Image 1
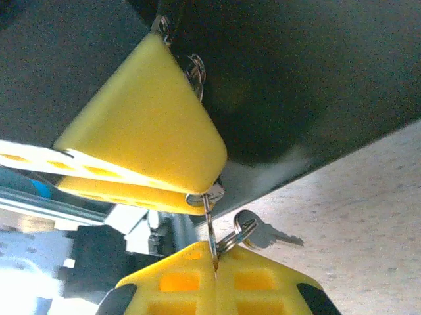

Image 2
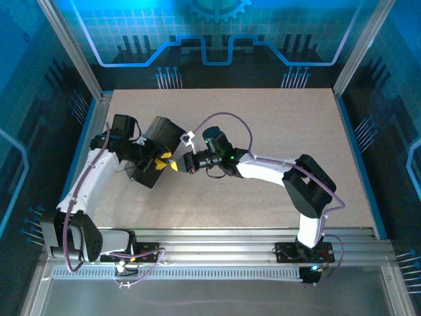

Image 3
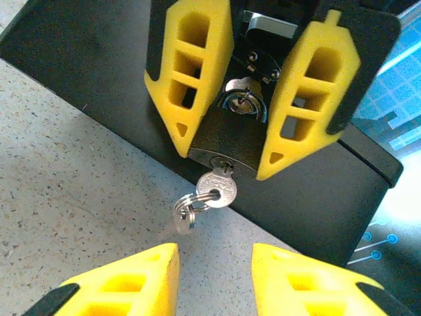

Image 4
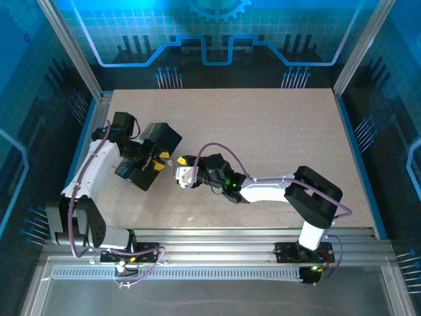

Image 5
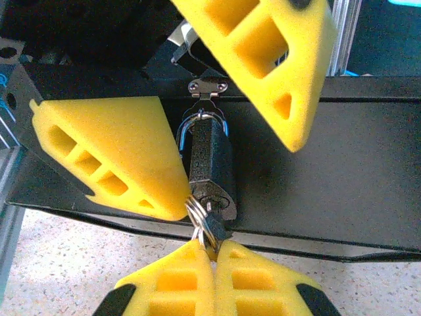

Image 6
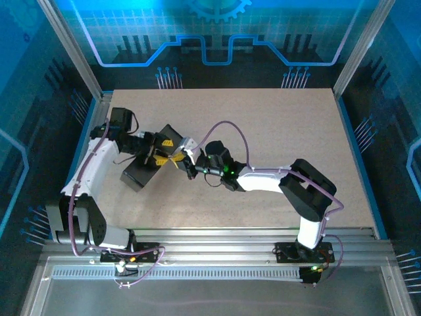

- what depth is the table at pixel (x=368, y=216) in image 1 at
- 21.3cm
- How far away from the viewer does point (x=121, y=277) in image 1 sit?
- 31.5cm
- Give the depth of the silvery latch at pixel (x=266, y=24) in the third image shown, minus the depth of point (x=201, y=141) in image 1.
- 8.4cm
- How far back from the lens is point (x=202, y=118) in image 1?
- 6.4cm
